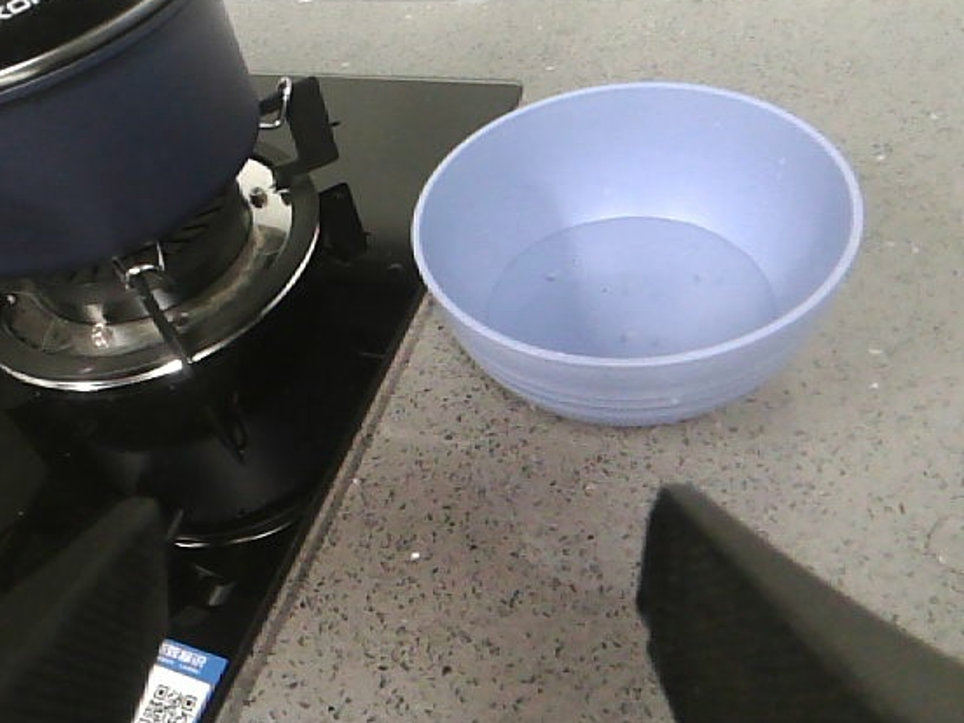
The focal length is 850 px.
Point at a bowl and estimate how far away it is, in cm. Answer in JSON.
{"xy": [633, 247], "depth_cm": 36.7}
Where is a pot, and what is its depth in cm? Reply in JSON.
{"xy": [53, 103], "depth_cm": 29.4}
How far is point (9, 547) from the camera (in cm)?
33.2
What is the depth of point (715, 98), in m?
0.336
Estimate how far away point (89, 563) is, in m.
0.092
